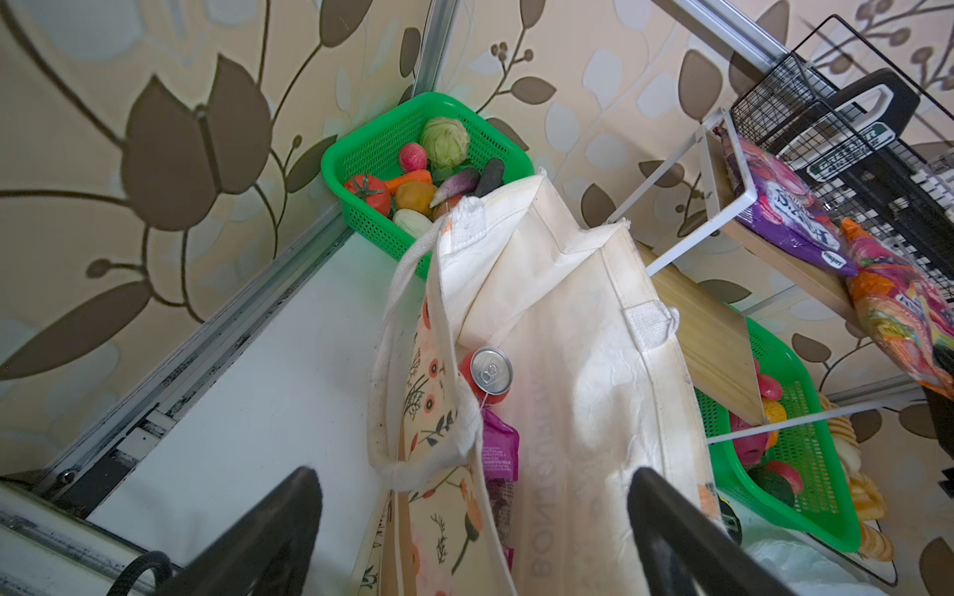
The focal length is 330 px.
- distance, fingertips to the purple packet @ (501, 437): 247 mm
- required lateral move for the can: Right
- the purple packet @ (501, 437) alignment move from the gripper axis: Right 28 mm and down 174 mm
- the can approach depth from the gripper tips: 246 mm
